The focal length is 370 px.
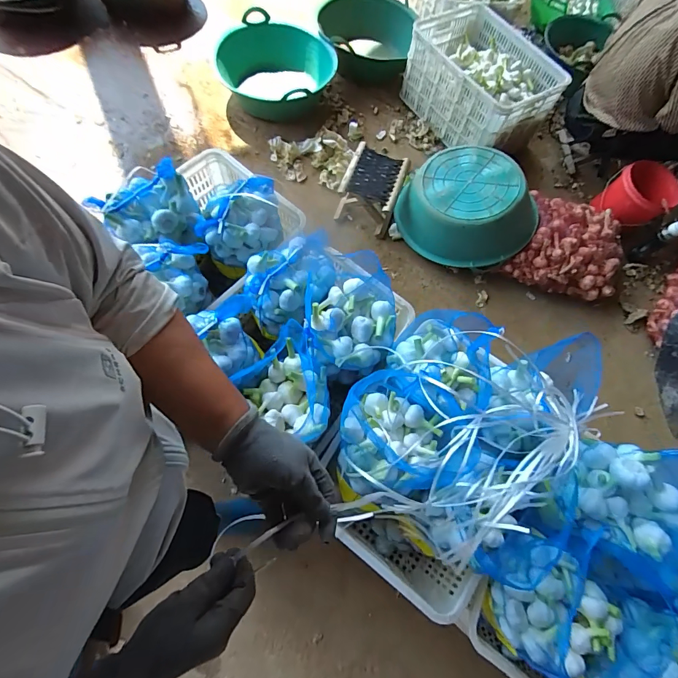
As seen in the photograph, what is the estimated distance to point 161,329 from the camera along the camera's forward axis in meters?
0.36

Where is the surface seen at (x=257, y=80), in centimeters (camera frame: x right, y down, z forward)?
(-38.0, -122.0, 165.9)

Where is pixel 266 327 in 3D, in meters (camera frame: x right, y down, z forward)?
(-0.194, -0.036, 1.012)

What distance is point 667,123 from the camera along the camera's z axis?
4.030 feet

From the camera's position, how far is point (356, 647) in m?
1.04

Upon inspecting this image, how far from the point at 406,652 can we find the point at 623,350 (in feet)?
4.06

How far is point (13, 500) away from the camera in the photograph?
0.664 ft

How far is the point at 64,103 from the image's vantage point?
1472 mm

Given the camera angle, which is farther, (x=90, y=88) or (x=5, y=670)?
(x=90, y=88)

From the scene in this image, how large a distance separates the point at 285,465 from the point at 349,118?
1.69m

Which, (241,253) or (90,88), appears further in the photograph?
(90,88)

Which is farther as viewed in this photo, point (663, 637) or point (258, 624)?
point (258, 624)

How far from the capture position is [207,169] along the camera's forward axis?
3.755 ft

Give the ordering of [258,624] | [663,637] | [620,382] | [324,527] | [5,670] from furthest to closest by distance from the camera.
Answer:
1. [620,382]
2. [258,624]
3. [663,637]
4. [324,527]
5. [5,670]

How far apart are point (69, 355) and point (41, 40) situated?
2.13 meters

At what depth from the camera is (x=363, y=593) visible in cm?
106.7

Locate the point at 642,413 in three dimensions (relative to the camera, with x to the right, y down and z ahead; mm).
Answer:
(1054, 253, 1279)

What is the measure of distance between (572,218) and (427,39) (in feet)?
3.23

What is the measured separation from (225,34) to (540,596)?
2.18m

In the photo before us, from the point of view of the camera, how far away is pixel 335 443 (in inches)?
36.25

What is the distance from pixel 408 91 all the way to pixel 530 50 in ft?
1.69

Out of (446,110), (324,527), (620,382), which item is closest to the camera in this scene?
(324,527)

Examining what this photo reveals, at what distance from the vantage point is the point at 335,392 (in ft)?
3.94
